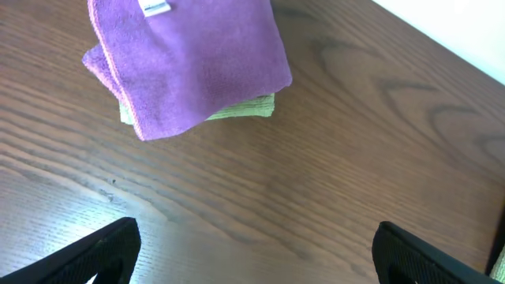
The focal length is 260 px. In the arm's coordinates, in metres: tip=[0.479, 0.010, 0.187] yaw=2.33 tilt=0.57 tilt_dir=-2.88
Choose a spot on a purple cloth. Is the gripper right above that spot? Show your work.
Purple cloth: pixel (188, 60)
Spot straight below the gripper: (201, 178)
Gap right in the picture: about -0.019 m
Gap up in the picture: about 0.105 m
Picture right, in the arm's axes = (cos(yaw), sin(yaw)) = (cos(2.33), sin(2.33)) = (-0.688, 0.725)
Picture up, in the arm's axes = (-sin(yaw), cos(yaw)) = (-0.725, -0.688)
Move = gap right * picture right + gap up * picture up = -0.019 * (-0.688, 0.725) + 0.105 * (-0.725, -0.688) = (-0.063, -0.086) m
Target = tip + move = (0.479, 0.010) + (-0.063, -0.086) = (0.416, -0.076) m
Length of the move = sqrt((-0.063)^2 + (-0.086)^2) = 0.107 m
Lined up (within 0.02 m)? 0.107 >= 0.02, so no
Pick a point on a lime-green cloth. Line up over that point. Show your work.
Lime-green cloth: pixel (258, 106)
Spot straight below the gripper: (201, 178)
Gap right in the picture: about 0.056 m
Gap up in the picture: about 0.078 m
Picture right, in the arm's axes = (cos(yaw), sin(yaw)) = (cos(2.33), sin(2.33)) = (-0.688, 0.725)
Picture up, in the arm's axes = (-sin(yaw), cos(yaw)) = (-0.725, -0.688)
Move = gap right * picture right + gap up * picture up = 0.056 * (-0.688, 0.725) + 0.078 * (-0.725, -0.688) = (-0.095, -0.013) m
Target = tip + move = (0.479, 0.010) + (-0.095, -0.013) = (0.384, -0.003) m
Length of the move = sqrt((-0.095)^2 + (-0.013)^2) = 0.096 m
Lined up to begin with (within 0.02 m)? 0.096 >= 0.02, so no
